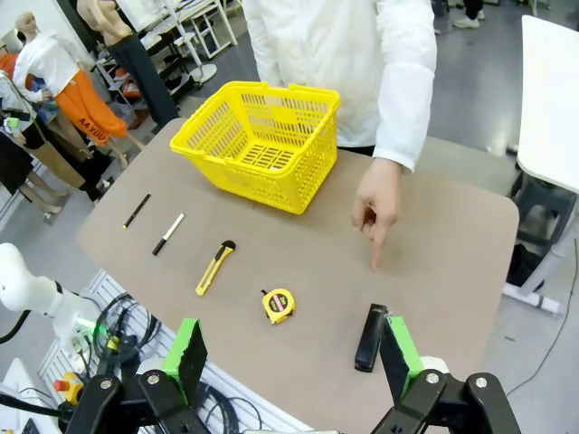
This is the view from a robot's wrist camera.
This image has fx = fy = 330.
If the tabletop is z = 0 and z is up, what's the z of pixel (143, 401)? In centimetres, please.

51.2 centimeters

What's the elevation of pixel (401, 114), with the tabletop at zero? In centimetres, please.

23.8 centimeters

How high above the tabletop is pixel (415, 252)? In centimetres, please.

0.0 centimeters

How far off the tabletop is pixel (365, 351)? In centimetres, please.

2.6 centimeters

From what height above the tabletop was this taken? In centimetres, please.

59.5 centimeters

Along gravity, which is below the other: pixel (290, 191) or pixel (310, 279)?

pixel (310, 279)

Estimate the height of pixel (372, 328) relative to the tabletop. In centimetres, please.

3.0 centimeters

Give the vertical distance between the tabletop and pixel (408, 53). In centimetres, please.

30.0 centimeters

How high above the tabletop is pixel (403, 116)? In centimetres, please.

23.5 centimeters

